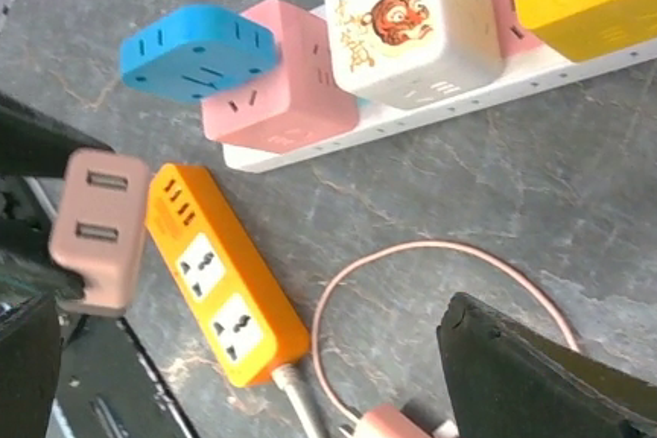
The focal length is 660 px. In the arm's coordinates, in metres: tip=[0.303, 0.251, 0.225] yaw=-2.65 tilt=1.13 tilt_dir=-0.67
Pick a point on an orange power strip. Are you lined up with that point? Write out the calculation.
Orange power strip: pixel (224, 276)
Spot straight below the gripper: (548, 298)
Error right in the picture: about -0.187 m
Error up in the picture: about 0.014 m
Picture right, in the arm's axes = (cos(yaw), sin(yaw)) = (cos(-2.65), sin(-2.65)) = (-0.882, -0.472)
Picture up, in the arm's axes = (-sin(yaw), cos(yaw)) = (0.472, -0.882)
Move = error right * picture right + error up * picture up = -0.187 * (-0.882, -0.472) + 0.014 * (0.472, -0.882) = (0.172, 0.076) m
Target = tip + move = (0.303, 0.251) + (0.172, 0.076) = (0.475, 0.327) m
Distance to move = sqrt(0.172^2 + 0.076^2) = 0.188 m
Lined up (within 0.02 m)? 0.188 >= 0.02, so no
